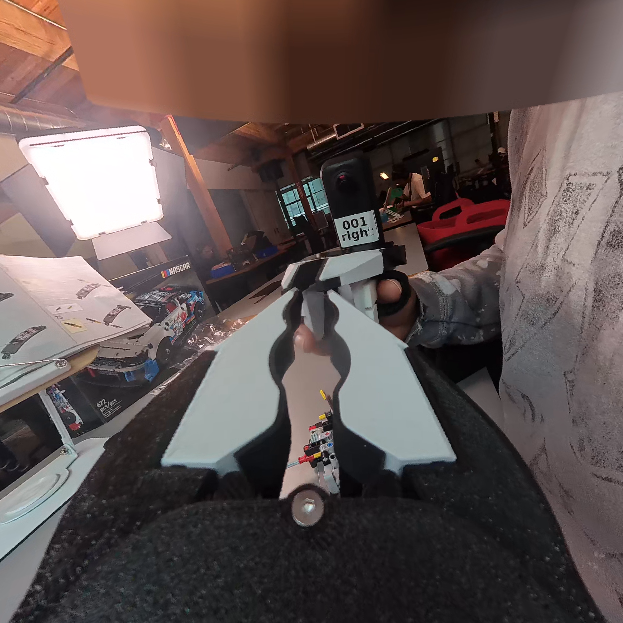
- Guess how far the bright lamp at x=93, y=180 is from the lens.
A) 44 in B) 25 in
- B
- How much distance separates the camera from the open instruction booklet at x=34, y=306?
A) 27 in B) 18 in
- B
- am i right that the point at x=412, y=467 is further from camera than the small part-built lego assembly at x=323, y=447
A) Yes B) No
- B
